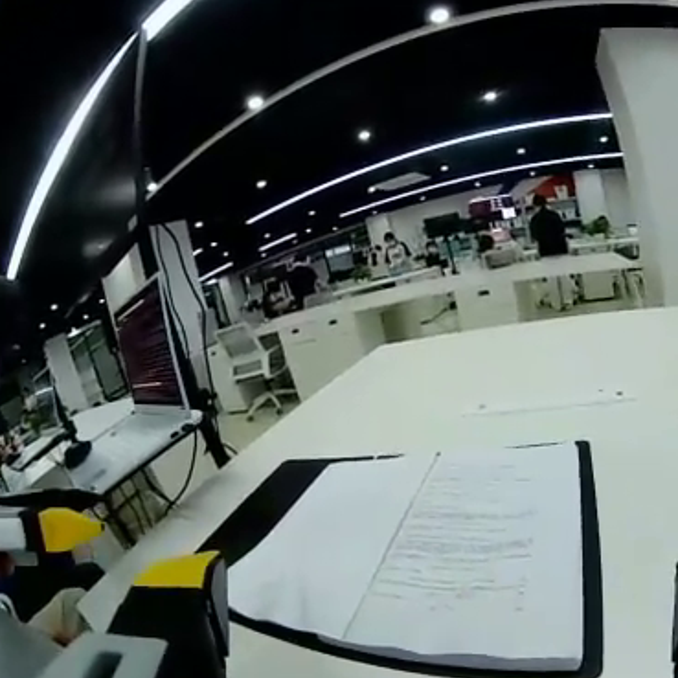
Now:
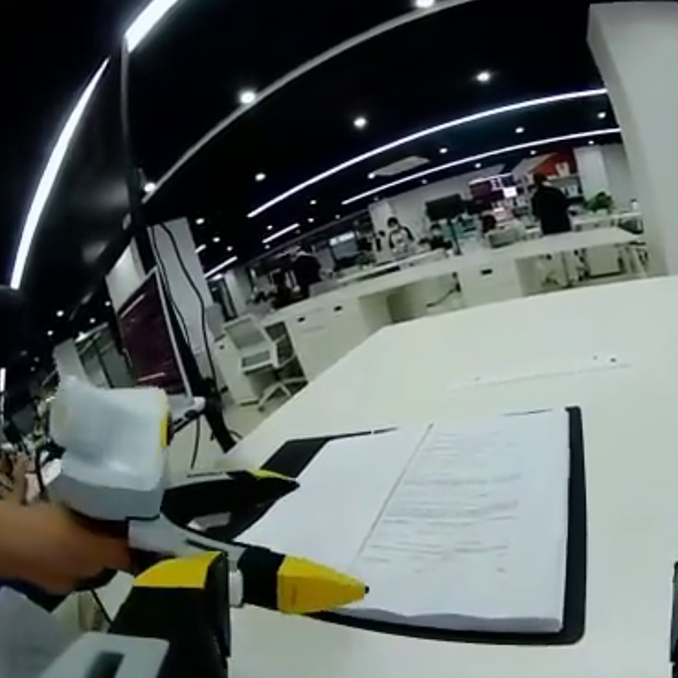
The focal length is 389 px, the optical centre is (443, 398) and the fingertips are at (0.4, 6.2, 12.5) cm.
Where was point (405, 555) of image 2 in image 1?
[418, 592]
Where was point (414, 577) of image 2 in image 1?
[429, 615]
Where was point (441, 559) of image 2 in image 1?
[457, 596]
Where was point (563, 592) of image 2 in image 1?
[581, 632]
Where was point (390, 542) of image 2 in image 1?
[402, 578]
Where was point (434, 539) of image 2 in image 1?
[448, 575]
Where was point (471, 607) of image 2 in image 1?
[489, 646]
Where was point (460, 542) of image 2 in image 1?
[475, 580]
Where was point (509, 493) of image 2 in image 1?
[523, 530]
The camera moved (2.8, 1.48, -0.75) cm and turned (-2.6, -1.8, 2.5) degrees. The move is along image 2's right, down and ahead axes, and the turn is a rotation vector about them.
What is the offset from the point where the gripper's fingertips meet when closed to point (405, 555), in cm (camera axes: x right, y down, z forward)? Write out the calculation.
Same point in image 1: (418, 592)
Lens distortion: large, but it has little effect on this depth
With the camera's turn undone = (418, 592) rotated by (2.6, 1.8, -2.5) degrees = (439, 571)
Parallax in x = 439 - 405 = 34 px
Pixels from centre = 439 - 443 = -4 px
Depth = (focal length * move right - pixels from centre * move ahead) / parallax = (389 * 2.8 - (-4) * (-0.75)) / 34 = (1089.2 - 3) / 34 = 1086.2 / 34 = 31.9 cm
Right of the camera: about -3.4 cm
Down from the camera: about 13.7 cm
From the fingertips = (right, down, depth) - fingertips = (-3.4, 13.7, 31.9) - (0.4, 6.2, 12.5) = (-3.8, 7.5, 19.4) cm
Between the fingers? no
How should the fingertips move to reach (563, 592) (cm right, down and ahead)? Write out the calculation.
Same point in image 1: (581, 632)
Lens distortion: too large to triangulate
Estimated depth: about 23.7 cm
Right of the camera: about 8.3 cm
Down from the camera: about 13.5 cm
From the fingertips = (right, down, depth) - fingertips = (8.3, 13.5, 23.7) - (0.4, 6.2, 12.5) = (7.9, 7.3, 11.2) cm
Between the fingers? no
